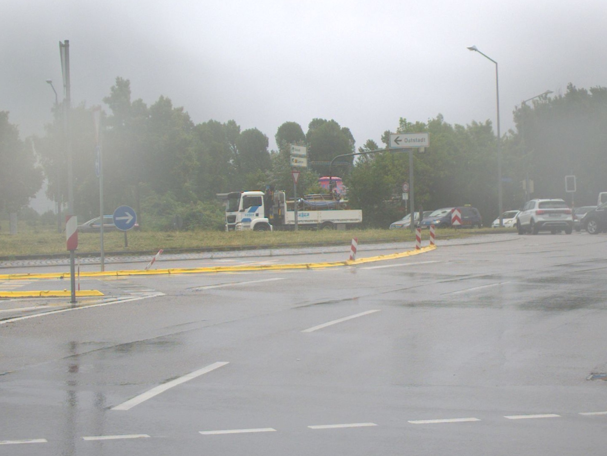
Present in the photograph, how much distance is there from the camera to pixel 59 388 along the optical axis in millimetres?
20736

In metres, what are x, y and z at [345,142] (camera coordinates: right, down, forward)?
(1.29, -2.64, 45.62)

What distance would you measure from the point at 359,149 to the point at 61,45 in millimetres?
25510

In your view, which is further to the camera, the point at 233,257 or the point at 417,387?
the point at 417,387

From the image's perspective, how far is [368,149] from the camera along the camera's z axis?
45.7 metres

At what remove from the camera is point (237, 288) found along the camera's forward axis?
76.4 feet

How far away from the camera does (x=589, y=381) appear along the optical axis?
40.0 ft

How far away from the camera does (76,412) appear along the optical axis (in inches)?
821

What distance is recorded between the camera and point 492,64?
45160 mm

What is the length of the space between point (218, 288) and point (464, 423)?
1343cm

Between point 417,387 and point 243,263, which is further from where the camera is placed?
point 417,387

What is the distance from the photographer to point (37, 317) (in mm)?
18303

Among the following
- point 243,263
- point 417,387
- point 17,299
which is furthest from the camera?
point 417,387

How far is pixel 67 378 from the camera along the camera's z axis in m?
20.8

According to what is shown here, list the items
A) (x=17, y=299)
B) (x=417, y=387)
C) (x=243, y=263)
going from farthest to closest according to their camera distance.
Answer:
(x=417, y=387) → (x=243, y=263) → (x=17, y=299)

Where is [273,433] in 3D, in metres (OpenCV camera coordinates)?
(-0.20, 1.32, 9.48)

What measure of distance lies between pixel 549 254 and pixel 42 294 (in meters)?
14.9

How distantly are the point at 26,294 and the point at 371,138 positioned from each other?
82.5 ft

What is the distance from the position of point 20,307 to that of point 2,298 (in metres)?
1.20

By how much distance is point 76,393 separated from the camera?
20933 mm

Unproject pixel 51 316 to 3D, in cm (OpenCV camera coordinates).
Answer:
(-321, 112, 1868)

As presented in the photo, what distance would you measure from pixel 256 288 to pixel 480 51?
925 inches
